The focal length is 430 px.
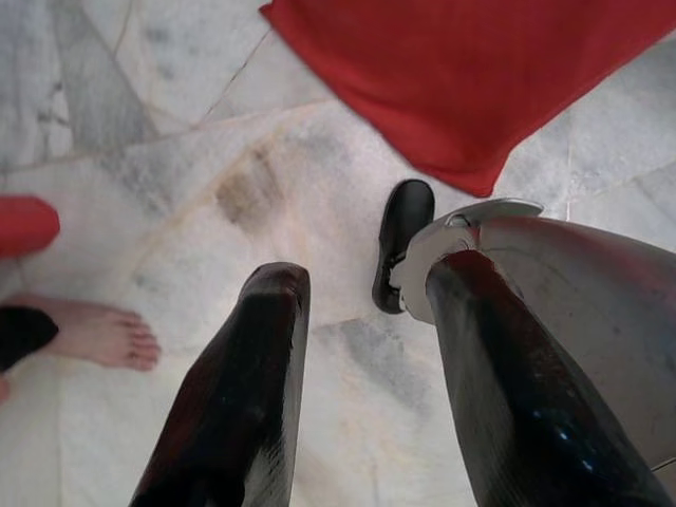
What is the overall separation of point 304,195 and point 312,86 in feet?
0.503

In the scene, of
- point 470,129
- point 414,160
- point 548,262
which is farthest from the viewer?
point 414,160

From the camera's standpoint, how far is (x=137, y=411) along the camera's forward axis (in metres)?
0.668

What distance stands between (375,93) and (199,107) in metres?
0.251

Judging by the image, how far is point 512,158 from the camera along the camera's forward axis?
0.606 meters

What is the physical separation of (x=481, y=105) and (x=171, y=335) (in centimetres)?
53.5

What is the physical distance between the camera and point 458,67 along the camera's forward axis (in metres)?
0.452

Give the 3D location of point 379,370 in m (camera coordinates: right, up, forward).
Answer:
(0.060, -0.177, 0.650)

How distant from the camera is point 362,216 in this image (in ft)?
2.036

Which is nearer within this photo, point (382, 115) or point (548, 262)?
point (548, 262)

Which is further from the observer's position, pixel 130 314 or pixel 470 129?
pixel 130 314

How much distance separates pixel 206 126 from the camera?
607 mm

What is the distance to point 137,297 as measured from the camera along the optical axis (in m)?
0.642

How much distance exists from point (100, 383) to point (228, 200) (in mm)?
353

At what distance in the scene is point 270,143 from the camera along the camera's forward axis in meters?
0.609

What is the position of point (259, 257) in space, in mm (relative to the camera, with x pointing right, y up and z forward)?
(-120, -5, 631)

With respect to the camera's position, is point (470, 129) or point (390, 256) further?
point (390, 256)

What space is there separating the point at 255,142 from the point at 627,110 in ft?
1.740

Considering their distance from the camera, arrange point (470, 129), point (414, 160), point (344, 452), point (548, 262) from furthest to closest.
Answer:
point (344, 452)
point (414, 160)
point (470, 129)
point (548, 262)

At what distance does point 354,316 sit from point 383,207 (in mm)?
167

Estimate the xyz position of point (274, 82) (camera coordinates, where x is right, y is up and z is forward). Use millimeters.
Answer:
(-93, 240, 596)

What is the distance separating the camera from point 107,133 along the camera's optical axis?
0.612 meters

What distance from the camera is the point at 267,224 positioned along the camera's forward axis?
2.050 feet
